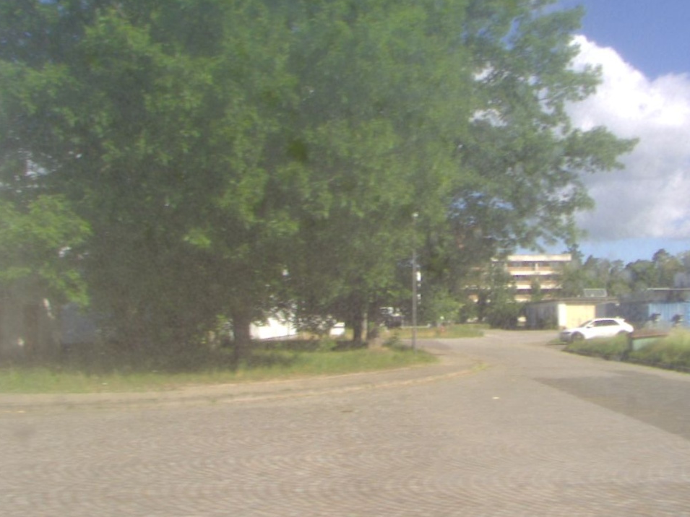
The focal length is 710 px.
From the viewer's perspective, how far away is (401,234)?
1713cm

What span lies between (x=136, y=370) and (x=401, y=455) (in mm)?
11063

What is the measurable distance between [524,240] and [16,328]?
20.0 meters

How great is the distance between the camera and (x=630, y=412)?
11526mm

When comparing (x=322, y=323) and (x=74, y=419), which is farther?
(x=322, y=323)

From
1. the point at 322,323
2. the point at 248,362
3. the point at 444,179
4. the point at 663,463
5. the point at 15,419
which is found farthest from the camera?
the point at 322,323

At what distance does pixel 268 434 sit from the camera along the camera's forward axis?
384 inches

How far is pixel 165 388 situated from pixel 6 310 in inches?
336

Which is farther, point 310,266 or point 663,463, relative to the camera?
point 310,266

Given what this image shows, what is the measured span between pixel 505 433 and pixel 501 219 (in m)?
19.4

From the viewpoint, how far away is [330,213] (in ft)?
51.6

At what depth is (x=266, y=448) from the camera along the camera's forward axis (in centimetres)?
868

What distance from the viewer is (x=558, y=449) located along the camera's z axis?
8.30 metres

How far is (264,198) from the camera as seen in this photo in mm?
14986

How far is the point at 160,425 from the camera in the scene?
1079 cm

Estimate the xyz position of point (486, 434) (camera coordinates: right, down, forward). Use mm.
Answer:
(1939, 2304, 9422)

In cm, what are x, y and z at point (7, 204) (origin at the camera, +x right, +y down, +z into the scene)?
(-679, -101, 1485)

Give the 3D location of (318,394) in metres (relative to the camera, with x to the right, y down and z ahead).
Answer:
(-0.59, 2.95, 15.78)

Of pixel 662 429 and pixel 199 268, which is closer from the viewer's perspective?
pixel 662 429

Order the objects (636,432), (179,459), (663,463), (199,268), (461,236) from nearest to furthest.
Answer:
(663,463)
(179,459)
(636,432)
(199,268)
(461,236)

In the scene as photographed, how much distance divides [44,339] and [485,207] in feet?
70.0

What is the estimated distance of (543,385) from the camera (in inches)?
671

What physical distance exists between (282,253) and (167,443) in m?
7.56
